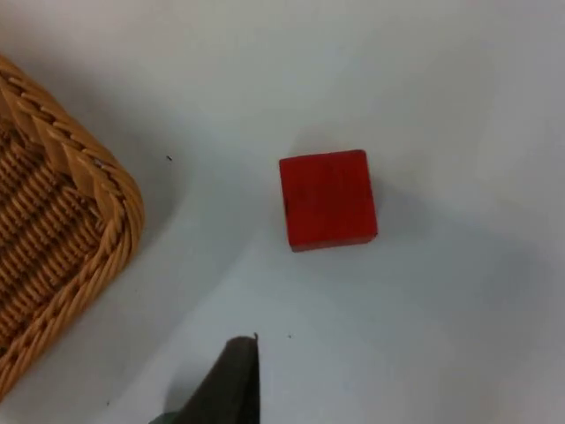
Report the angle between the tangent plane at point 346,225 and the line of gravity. roughly 89 degrees
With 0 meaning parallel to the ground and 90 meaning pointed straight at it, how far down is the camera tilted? roughly 79 degrees
